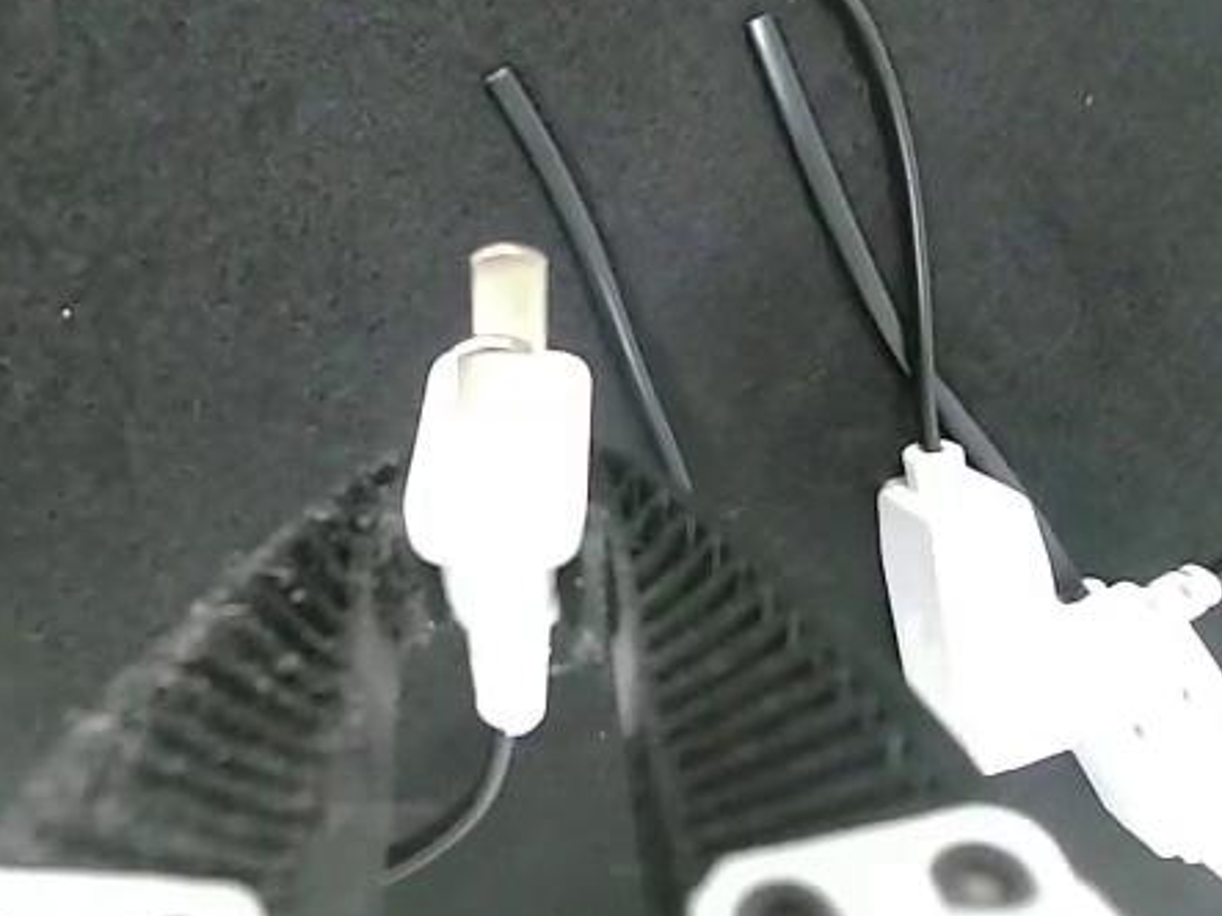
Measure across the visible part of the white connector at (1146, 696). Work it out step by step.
Physical size ≈ 4.9 cm
Edge pixels: (1097, 790), (1211, 576)
Apparent size = sqrt((1211 - 1097)^2 + (790 - 576)^2) = 242 px
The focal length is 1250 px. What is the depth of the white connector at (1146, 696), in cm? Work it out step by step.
Depth = focal length * physical size / apparent size = 1250 * 4.9 / 242 = 25.3 cm
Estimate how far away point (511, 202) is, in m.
0.20
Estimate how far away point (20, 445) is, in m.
0.19
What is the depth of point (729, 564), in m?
0.11
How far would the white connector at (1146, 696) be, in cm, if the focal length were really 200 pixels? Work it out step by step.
Depth = focal length * physical size / apparent size = 200 * 4.9 / 242 = 4.0 cm
